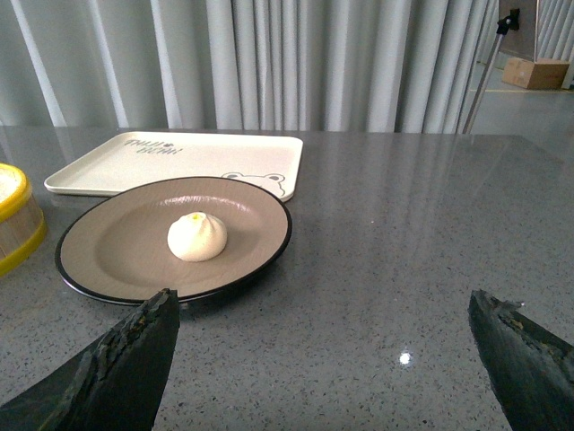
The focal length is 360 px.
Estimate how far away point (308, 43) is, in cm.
69.6
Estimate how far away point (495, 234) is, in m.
0.429
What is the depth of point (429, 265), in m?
0.378
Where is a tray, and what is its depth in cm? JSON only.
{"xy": [179, 162], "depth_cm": 62.4}
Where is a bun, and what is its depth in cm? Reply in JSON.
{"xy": [198, 235], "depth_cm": 33.4}
